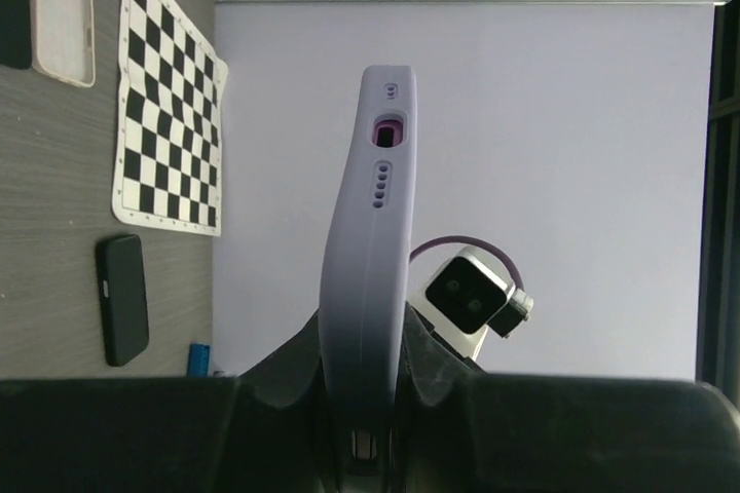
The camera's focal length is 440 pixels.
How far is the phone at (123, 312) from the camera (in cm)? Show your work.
Real size ≈ 15.4 cm
Endpoints: (117, 236), (128, 362)
Size in the image = √((128 − 117)² + (362 − 236)²) = 126 px
Distance from the camera = focal length × real size / size in the image = 440 × 15.4 / 126 = 53.8 cm
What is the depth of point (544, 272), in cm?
85.1
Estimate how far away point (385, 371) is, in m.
0.076
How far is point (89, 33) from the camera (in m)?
0.464
